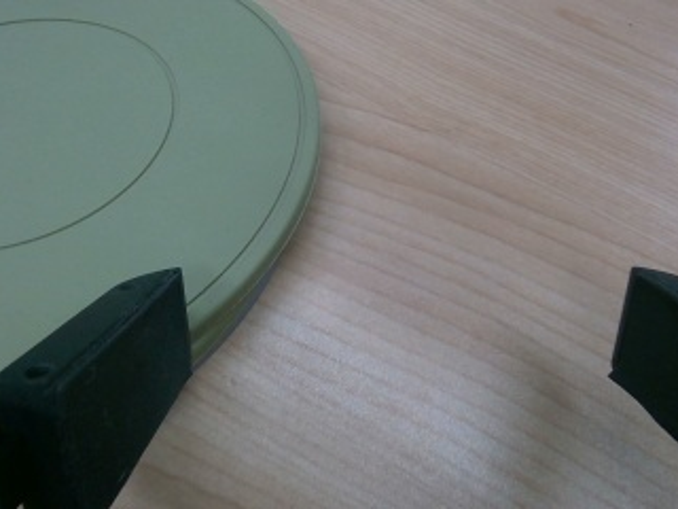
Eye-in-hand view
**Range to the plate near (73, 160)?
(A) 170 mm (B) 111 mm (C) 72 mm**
(B) 111 mm

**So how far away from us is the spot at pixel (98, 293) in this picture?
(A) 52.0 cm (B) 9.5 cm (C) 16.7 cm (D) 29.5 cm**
(B) 9.5 cm

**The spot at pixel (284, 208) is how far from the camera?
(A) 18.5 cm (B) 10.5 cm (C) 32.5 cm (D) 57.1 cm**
(B) 10.5 cm

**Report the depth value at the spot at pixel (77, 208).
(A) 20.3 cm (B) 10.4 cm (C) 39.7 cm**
(B) 10.4 cm

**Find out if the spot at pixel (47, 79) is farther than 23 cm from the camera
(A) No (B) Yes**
(A) No

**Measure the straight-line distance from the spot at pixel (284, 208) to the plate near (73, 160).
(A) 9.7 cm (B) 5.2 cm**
(B) 5.2 cm

